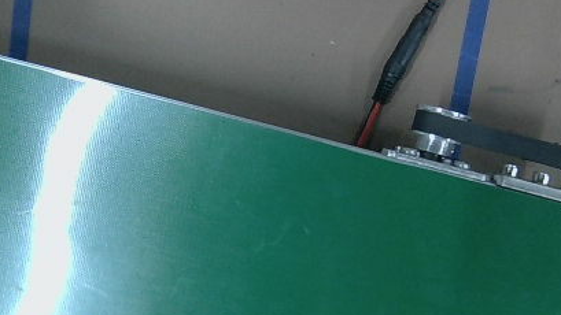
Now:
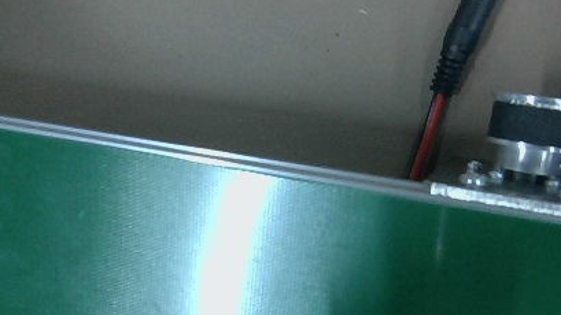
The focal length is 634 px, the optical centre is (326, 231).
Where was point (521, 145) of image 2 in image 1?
[431, 136]
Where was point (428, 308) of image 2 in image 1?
[378, 222]
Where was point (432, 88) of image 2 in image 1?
[373, 97]
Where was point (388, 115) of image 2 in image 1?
[342, 112]
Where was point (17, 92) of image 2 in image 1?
[56, 60]
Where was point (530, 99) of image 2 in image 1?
[438, 110]
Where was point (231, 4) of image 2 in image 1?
[240, 23]
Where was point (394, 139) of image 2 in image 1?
[344, 127]
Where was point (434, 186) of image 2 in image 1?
[388, 152]
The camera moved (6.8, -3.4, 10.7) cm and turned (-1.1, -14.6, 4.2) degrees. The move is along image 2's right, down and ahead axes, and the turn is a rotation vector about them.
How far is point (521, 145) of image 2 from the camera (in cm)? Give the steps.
Same point in image 1: (431, 136)
Lens distortion: small
Without the rotation = (431, 136) rotated by (1.1, 14.6, -4.2) degrees = (600, 101)
Disparity in x = 600 - 521 = 79 px
Pixels from centre = 600 - 326 = 274 px
Depth = (focal length * move right - pixels from centre * move ahead) / disparity = (634 * 6.8 - 274 * 10.7) / 79 = (4311.2 - 2931.8) / 79 = 1379.4 / 79 = 17.5 cm
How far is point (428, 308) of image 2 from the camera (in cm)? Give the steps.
Same point in image 1: (378, 222)
Lens distortion: small
Without the rotation = (378, 222) rotated by (1.1, 14.6, -4.2) degrees = (546, 199)
Disparity in x = 546 - 428 = 118 px
Pixels from centre = 546 - 326 = 220 px
Depth = (focal length * move right - pixels from centre * move ahead) / disparity = (634 * 6.8 - 220 * 10.7) / 118 = (4311.2 - 2354) / 118 = 1957.2 / 118 = 16.6 cm
